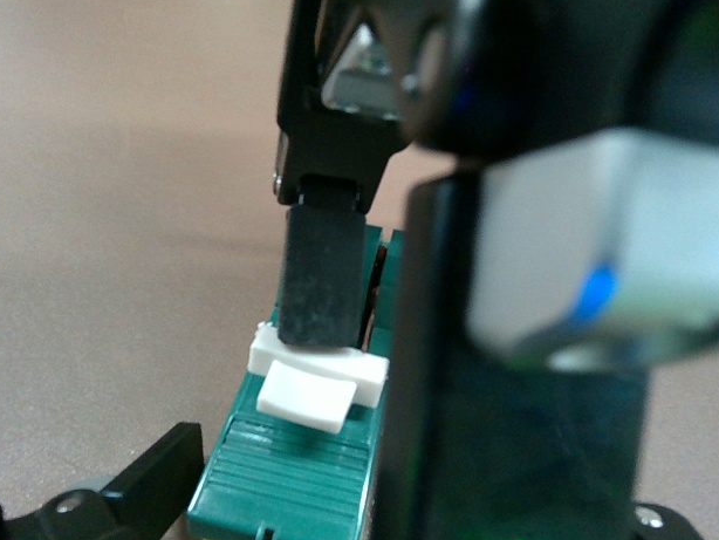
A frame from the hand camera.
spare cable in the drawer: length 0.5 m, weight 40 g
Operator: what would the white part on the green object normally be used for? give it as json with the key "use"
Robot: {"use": "turning a circuit on or off"}
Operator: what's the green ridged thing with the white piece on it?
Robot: it looks like an electrical switch with a green plastic body.
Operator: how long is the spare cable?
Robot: 0.5 m
Operator: Give the depth of the surface at (608, 483) relative to the camera. In cm, please.
Robot: About 6.7 cm
Operator: distance from camera to the surface at (27, 401) (cm)?
Robot: About 15.6 cm
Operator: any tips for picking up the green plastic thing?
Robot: grip the sides gently, avoid the white part
Operator: So how far away from us is the dark green oblong load switch near (286, 469) in this picture (cm)?
Robot: About 11.8 cm
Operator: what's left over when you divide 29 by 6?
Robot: 5
Operator: What's the distance from my viewpoint to the surface at (299, 128) (cm)?
Robot: About 11.5 cm
